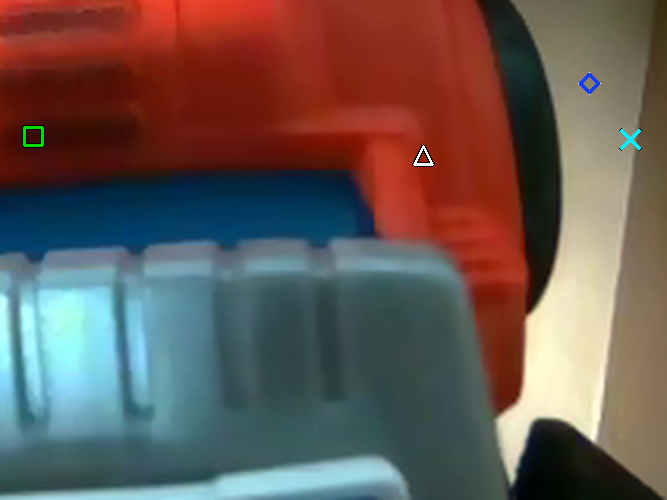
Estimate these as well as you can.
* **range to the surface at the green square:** 7 centimetres
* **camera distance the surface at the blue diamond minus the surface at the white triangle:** 11 centimetres
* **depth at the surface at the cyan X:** 18 centimetres
